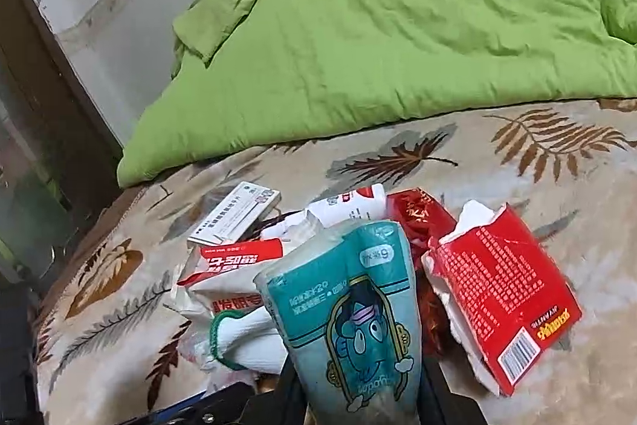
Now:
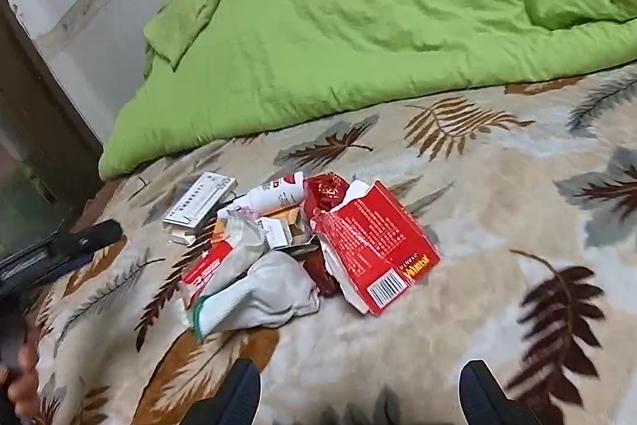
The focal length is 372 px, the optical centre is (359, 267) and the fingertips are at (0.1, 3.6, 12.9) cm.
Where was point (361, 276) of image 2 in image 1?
[489, 339]
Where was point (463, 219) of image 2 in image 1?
[601, 261]
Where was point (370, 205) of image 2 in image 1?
[499, 237]
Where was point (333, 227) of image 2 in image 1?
[447, 265]
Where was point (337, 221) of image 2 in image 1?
[451, 257]
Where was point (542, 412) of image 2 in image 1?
out of view
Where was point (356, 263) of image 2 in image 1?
[481, 320]
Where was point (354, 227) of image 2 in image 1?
[474, 267]
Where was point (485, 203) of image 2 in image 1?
[624, 241]
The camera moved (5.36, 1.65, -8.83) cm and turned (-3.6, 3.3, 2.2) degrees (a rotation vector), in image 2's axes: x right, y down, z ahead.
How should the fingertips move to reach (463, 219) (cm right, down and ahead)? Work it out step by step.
Same point in image 1: (601, 261)
Lens distortion: too large to triangulate
Estimated depth ≈ 28.9 cm
Right of the camera ≈ 8.3 cm
Down from the camera ≈ -3.9 cm
Offset = (right, down, depth) − fingertips = (8.3, -3.9, 28.9) − (0.1, 3.6, 12.9) = (8.2, -7.5, 16.0) cm
Between the fingers? no
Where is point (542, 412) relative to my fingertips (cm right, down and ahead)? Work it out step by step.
Same point in image 1: out of view, so can't triangulate
Estimated depth ≈ 17.6 cm
Right of the camera ≈ 10.1 cm
Down from the camera ≈ 8.0 cm
Offset = (right, down, depth) − fingertips = (10.1, 8.0, 17.6) − (0.1, 3.6, 12.9) = (10.0, 4.4, 4.7) cm
Between the fingers? no
